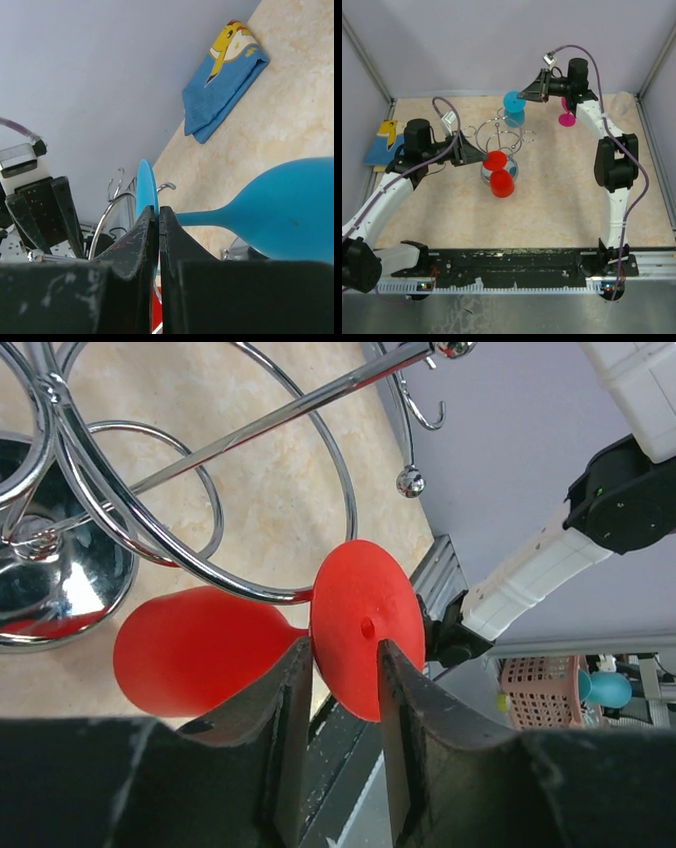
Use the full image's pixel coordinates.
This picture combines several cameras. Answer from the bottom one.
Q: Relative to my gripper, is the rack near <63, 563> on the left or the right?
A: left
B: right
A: A
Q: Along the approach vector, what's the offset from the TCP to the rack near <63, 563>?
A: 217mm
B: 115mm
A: B
